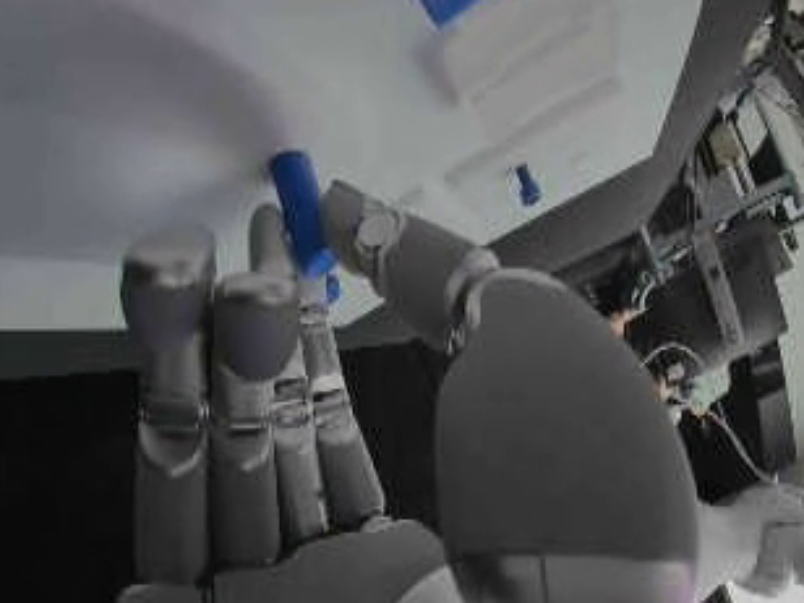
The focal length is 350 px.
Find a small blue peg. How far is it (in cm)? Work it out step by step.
Location: (301, 197)
Edges: (289, 153), (315, 278)
Apparent size = √((315 − 289)² + (278 − 153)²) = 128 px
True size ≈ 4.6 cm
Distance = focal length × true size / apparent size = 350 × 4.6 / 128 = 12.6 cm
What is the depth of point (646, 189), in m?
0.37
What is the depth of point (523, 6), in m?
0.10
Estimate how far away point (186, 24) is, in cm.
8.2
